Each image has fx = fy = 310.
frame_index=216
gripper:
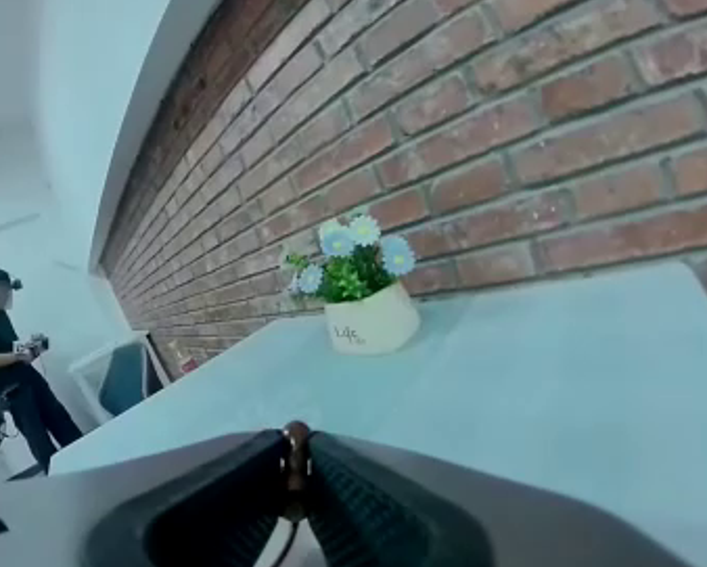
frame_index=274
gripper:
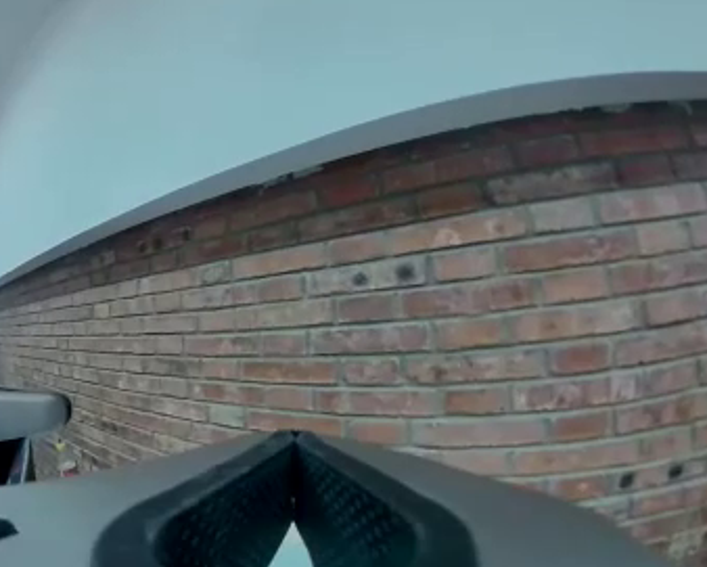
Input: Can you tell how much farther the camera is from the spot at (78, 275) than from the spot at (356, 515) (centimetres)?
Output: 83.5
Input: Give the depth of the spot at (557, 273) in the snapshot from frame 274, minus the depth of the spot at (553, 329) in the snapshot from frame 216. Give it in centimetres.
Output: 18.8
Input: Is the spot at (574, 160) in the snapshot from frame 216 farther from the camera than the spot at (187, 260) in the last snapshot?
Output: Nope.
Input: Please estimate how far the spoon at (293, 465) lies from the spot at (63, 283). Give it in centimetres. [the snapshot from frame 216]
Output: 318.7
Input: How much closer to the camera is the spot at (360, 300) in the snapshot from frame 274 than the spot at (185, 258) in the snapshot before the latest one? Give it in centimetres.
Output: 43.2
